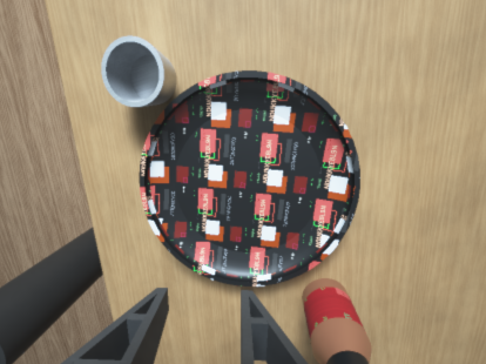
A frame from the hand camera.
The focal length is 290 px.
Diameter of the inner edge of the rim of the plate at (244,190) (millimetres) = 178 millimeters
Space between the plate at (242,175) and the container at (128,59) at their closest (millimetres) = 6 millimeters
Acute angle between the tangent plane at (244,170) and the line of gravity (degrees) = 90 degrees
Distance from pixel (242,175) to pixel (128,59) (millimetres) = 131 millimeters
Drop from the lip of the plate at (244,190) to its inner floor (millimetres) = 15 millimeters
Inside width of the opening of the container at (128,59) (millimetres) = 40 millimeters
